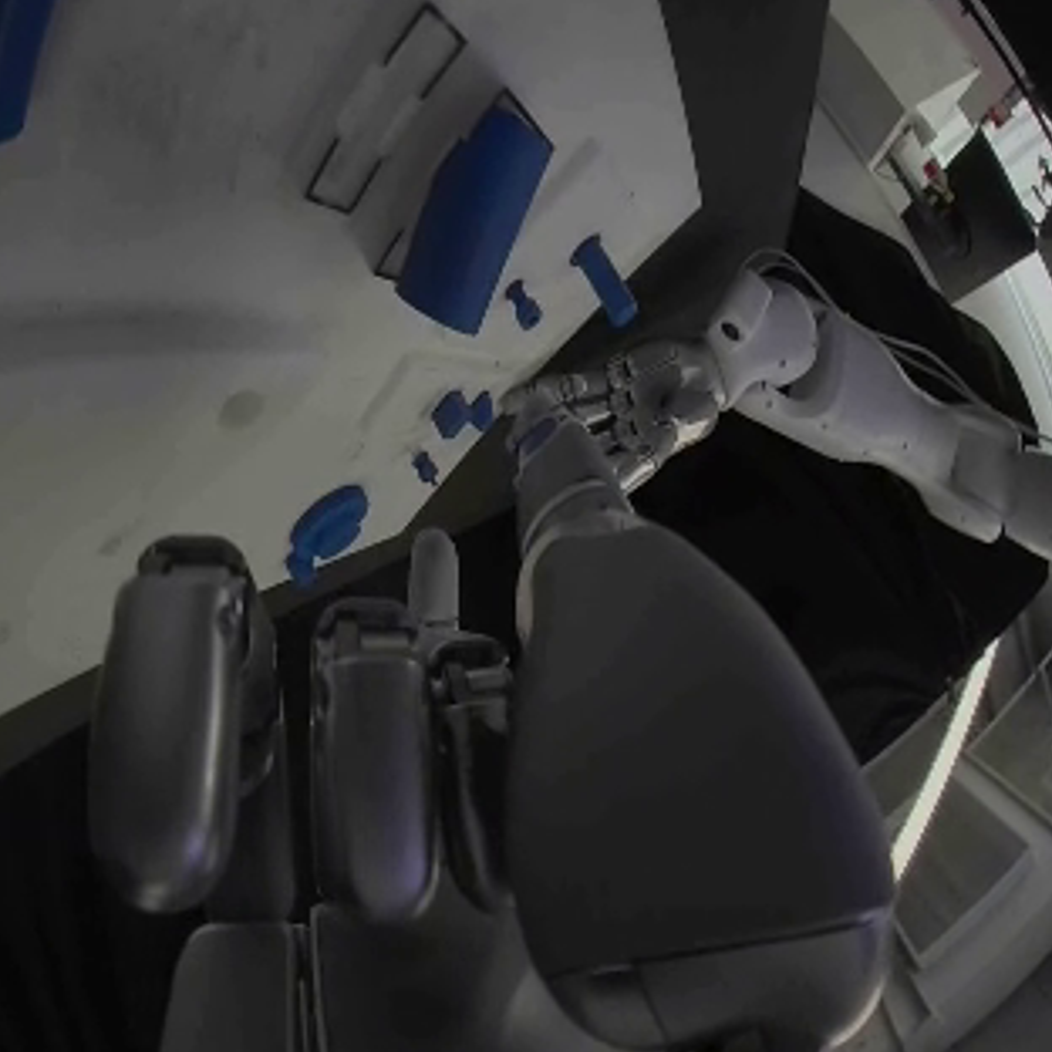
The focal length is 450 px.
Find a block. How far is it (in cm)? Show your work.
Location: (470, 217)
Endpoints: (428, 319), (518, 105)
Size in pixels = √((518 - 428)² + (319 - 105)²) = 232 px
Actual size ≈ 6.5 cm
Distance = focal length × actual size / size in pixels = 450 × 6.5 / 232 = 12.6 cm
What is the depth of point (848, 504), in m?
1.06
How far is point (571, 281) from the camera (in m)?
0.28
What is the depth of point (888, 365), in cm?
37.5
